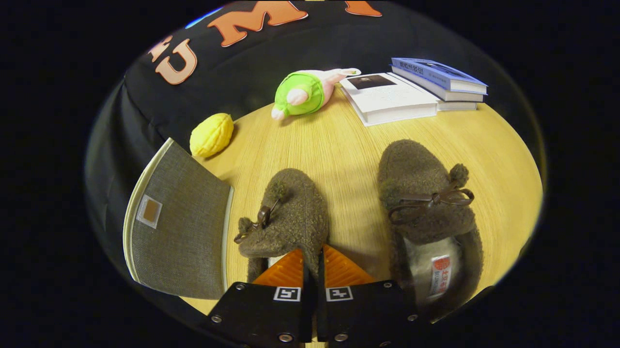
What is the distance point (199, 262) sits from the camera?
15.3 centimetres

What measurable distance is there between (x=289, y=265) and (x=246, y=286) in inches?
1.69

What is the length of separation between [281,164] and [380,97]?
0.814 ft

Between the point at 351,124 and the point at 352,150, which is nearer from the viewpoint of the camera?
the point at 352,150

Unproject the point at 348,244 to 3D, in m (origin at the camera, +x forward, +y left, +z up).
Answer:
(0.159, -0.037, -0.081)

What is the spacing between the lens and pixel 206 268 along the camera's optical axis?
15.8 centimetres

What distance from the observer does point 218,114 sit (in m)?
0.408

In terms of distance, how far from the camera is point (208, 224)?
207 mm

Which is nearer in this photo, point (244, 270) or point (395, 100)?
point (244, 270)

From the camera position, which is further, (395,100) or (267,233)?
(395,100)

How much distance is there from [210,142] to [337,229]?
17.01 inches

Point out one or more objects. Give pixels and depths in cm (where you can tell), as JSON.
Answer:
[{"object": "wooden table", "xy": [334, 150], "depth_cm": 25.5}, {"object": "grey storage box", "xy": [179, 227]}]

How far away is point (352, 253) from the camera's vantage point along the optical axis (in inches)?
5.93

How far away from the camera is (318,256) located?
0.119 meters

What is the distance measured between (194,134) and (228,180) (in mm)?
245

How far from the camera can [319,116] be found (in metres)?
0.337

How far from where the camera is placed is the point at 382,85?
0.290 metres

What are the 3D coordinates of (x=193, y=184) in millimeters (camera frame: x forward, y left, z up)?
(199, 190, -8)
